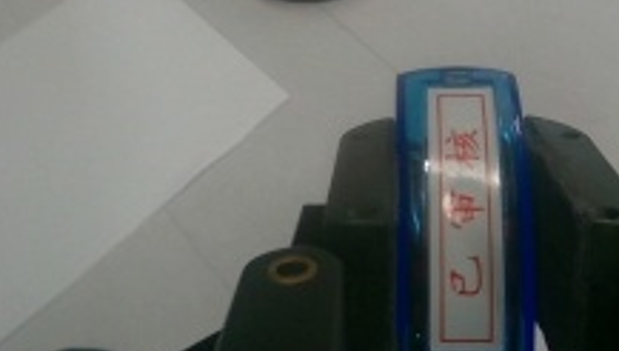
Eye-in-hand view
(1) What is the Euclidean distance between the blue stamp near (463, 209) and the white paper sheet near (27, 224)? Use cm. Roughly is fine. Don't use digits.
Solution: Eighteen centimetres
(2) Which of the blue stamp near (463, 209) or the surface at (144, 289) is the shorter distance from the camera?
Solution: The blue stamp near (463, 209)
(3) So how far away from us is the white paper sheet near (27, 224) in this picture? Use cm. Roughly is fine. Don't use digits.
Solution: Twenty-three centimetres
(4) How far into the scene is the surface at (229, 104), counting from the camera? Use cm. Roughly is fine. Don't use digits.
Solution: Twenty-three centimetres
